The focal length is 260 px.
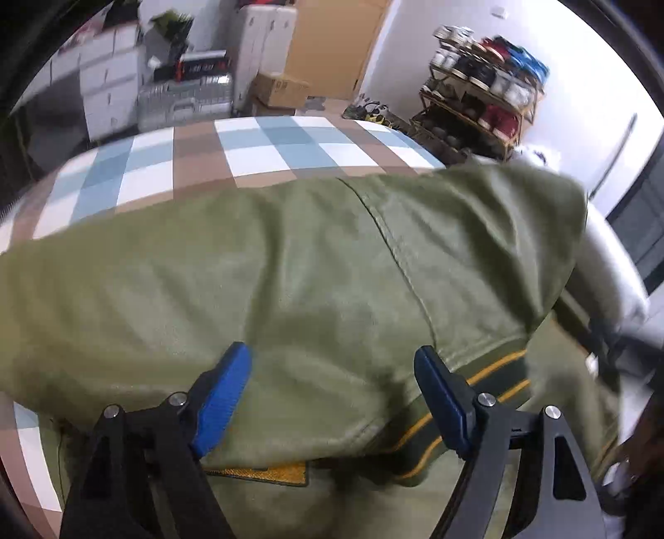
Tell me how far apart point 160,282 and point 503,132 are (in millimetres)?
1396

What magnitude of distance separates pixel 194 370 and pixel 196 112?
1.09 m

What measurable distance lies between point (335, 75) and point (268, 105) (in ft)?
3.06

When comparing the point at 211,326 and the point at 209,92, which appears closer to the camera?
the point at 211,326

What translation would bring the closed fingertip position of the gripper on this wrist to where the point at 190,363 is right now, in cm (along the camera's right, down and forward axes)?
(-6.8, 0.5, -2.6)

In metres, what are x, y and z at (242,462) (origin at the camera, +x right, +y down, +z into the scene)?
(-0.037, 0.077, 0.082)

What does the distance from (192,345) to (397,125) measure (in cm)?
156.0

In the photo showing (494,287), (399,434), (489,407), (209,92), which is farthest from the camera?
(209,92)

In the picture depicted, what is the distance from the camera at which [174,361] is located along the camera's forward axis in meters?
0.10

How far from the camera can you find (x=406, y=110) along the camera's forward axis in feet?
4.78

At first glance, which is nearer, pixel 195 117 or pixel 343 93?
pixel 195 117

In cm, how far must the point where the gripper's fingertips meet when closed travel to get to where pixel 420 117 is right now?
158.5

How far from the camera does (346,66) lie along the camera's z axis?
1352mm

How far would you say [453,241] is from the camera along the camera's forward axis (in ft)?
0.59

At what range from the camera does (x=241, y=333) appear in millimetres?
122

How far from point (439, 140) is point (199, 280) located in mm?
1462

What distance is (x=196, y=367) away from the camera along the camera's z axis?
0.342ft

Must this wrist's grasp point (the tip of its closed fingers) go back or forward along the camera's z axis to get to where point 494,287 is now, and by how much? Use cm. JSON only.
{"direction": "forward", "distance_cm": 3.7}

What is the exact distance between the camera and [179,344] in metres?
0.11

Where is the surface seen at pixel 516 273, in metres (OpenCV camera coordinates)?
(0.142, -0.006, 0.159)

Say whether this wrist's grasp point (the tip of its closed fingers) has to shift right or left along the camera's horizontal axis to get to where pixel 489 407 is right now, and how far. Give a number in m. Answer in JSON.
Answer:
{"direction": "right", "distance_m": 0.051}

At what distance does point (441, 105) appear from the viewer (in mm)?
1082

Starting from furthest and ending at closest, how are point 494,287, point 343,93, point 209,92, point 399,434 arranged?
point 343,93
point 209,92
point 494,287
point 399,434

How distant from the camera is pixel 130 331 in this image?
103 mm

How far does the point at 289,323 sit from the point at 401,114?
1.91 m

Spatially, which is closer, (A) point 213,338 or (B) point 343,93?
(A) point 213,338

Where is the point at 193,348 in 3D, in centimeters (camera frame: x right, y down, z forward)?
(-6.9, 3.4, 11.0)
